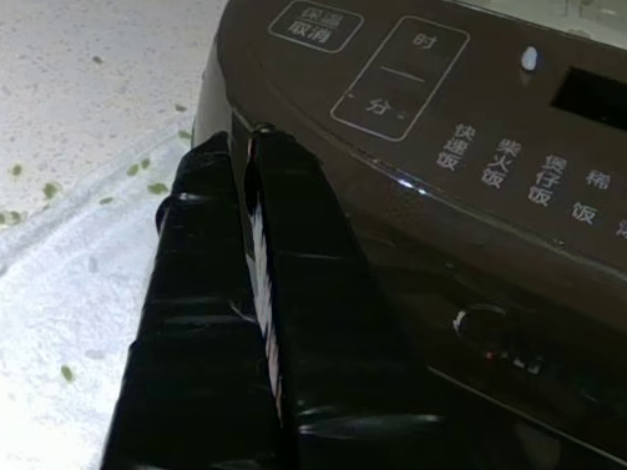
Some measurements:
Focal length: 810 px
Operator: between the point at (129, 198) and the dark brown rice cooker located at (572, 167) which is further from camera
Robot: The point at (129, 198)
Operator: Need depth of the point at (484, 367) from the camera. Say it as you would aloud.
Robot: Nineteen centimetres
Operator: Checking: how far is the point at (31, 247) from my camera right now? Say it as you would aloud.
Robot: Thirty-nine centimetres
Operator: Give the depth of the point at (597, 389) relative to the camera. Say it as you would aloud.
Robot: Eighteen centimetres
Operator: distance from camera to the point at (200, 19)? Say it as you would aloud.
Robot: Fifty-seven centimetres
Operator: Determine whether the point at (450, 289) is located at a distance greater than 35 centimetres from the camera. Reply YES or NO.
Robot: NO
